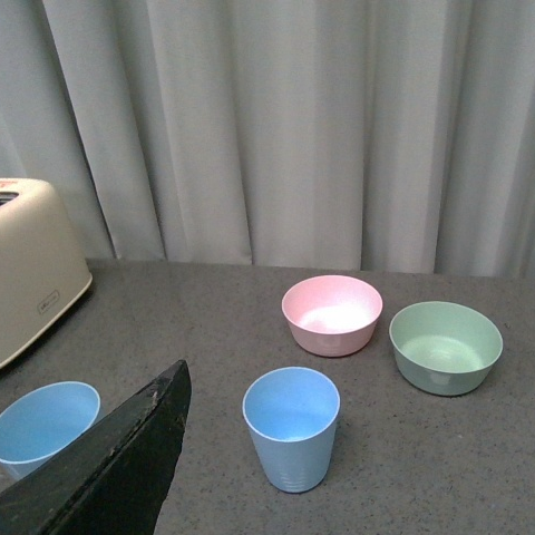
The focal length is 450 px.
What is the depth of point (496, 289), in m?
0.641
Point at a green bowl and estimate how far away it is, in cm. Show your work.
Position in the image: (446, 344)
Opposite edges: (394, 348), (502, 348)
Span in pixels = 502 - 394 = 108 px
Actual span ≈ 11.7 cm
Distance = focal length * actual span / span in pixels = 450 * 11.7 / 108 = 48.8 cm
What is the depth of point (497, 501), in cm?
36.3
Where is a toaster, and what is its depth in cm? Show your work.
Position in the image: (30, 272)
Opposite edges: (31, 180), (31, 343)
Span in pixels = 343 - 180 = 163 px
Actual span ≈ 20.5 cm
Distance = focal length * actual span / span in pixels = 450 * 20.5 / 163 = 56.6 cm
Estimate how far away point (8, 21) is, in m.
0.525
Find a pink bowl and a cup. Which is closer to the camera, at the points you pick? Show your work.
Pink bowl: at (332, 311), depth ≈ 58.5 cm
Cup: at (290, 406), depth ≈ 39.9 cm
Comparison: 39.9 < 58.5
Closer: cup
